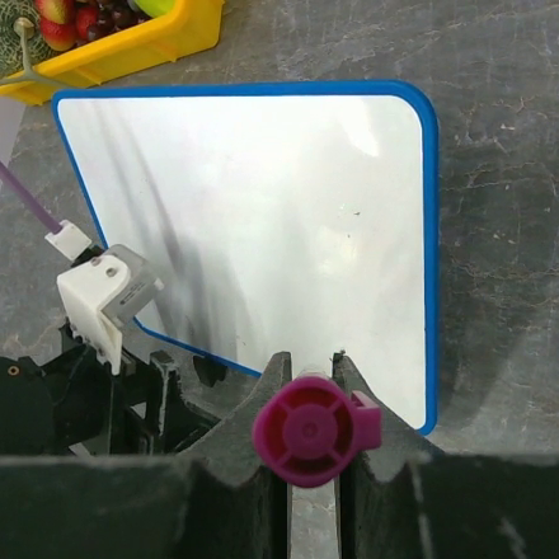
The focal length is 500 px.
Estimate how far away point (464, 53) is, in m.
0.351
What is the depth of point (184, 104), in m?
0.282
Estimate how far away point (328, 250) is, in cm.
27.8
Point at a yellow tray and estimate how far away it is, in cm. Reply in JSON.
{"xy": [188, 31], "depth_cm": 45.6}
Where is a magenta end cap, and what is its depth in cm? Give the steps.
Pixel: (310, 431)
Endpoints: (286, 384), (344, 467)
Size in the image = sqrt((344 - 286)^2 + (467 - 384)^2) = 101 px
Physical size ≈ 1.5 cm
Depth = focal length * physical size / size in the image = 500 * 1.5 / 101 = 7.4 cm
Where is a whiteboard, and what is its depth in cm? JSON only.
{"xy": [278, 203], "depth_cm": 28.2}
